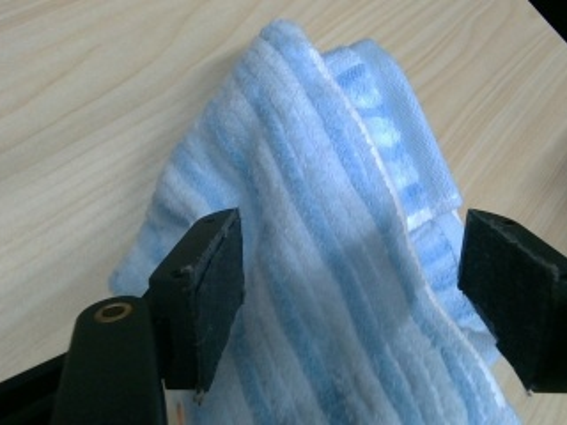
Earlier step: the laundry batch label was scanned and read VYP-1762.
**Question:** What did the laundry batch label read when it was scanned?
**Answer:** The laundry batch label read VYP-1762.

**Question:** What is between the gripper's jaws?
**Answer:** A blue striped towel

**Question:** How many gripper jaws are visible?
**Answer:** Two

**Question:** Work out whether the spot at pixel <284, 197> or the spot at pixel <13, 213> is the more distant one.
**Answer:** The spot at pixel <13, 213> is further.

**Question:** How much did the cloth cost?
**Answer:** Can't tell from the photo

